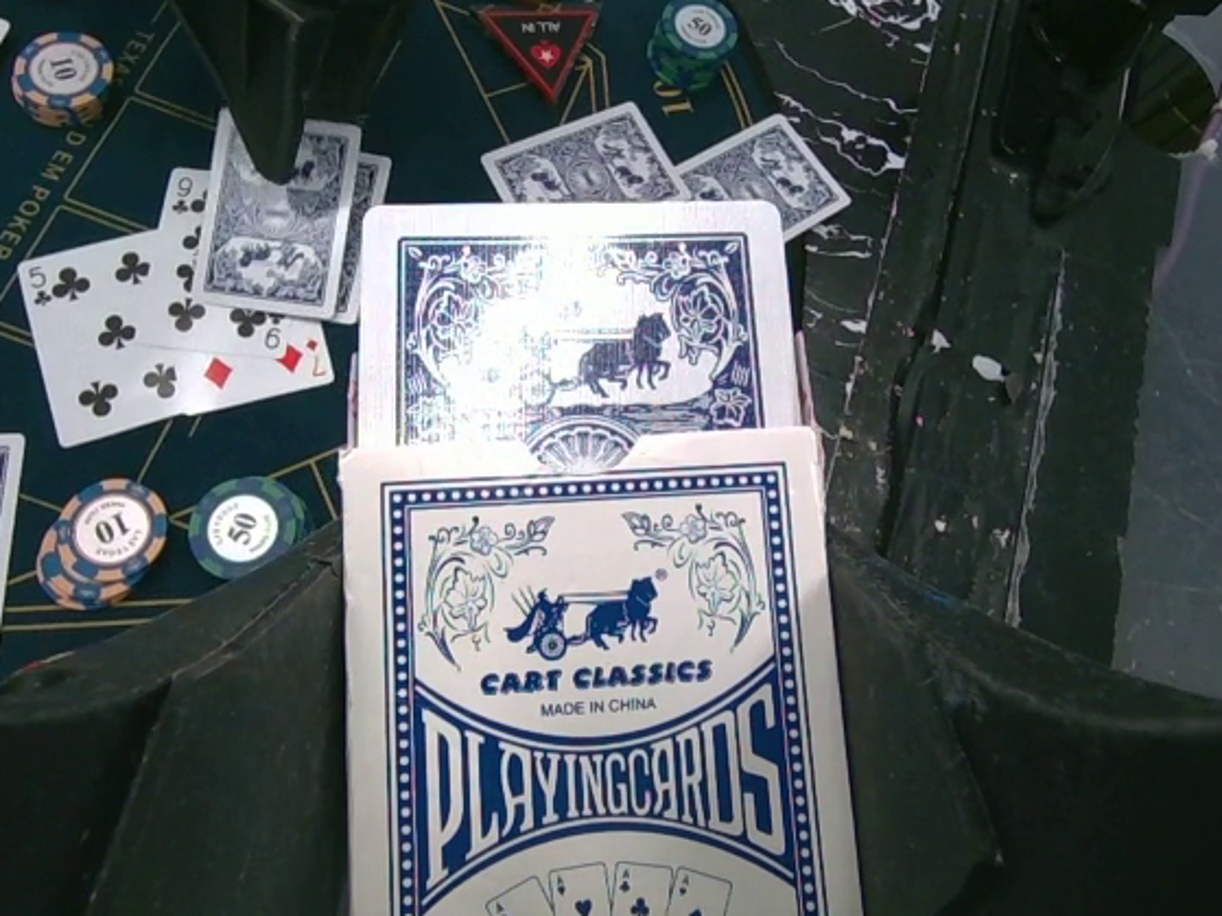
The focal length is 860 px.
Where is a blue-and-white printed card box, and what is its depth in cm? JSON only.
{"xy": [595, 722], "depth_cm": 10.7}
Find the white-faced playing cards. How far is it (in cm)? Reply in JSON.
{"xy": [125, 326], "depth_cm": 36.6}
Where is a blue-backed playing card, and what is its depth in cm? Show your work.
Location: (556, 326)
Edge pixels: (358, 339), (791, 334)
Apparent size = √((791 - 358)² + (339 - 334)²) = 433 px
Physical size ≈ 6.2 cm
Distance = focal length · physical size / apparent size = 860 · 6.2 / 433 = 12.3 cm
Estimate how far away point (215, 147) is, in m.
0.385
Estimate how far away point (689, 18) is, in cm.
43.6
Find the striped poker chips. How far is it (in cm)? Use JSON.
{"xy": [112, 543], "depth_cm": 32.8}
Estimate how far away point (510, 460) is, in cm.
11.5
